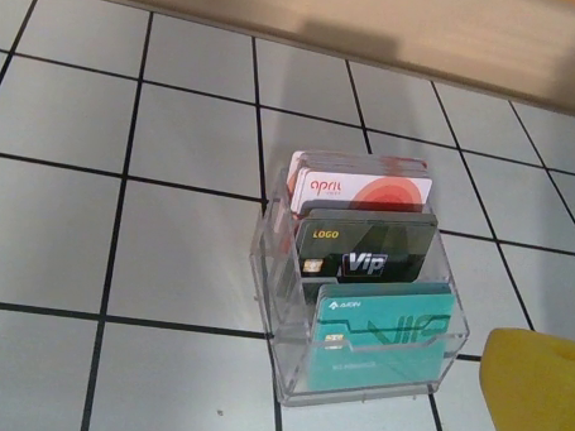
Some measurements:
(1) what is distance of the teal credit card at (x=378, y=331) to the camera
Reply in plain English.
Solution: The distance between the lens and the teal credit card at (x=378, y=331) is 27.5 centimetres.
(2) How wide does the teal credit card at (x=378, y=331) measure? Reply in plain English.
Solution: A grasp on the teal credit card at (x=378, y=331) requires a jaw opening of about 7.4 centimetres.
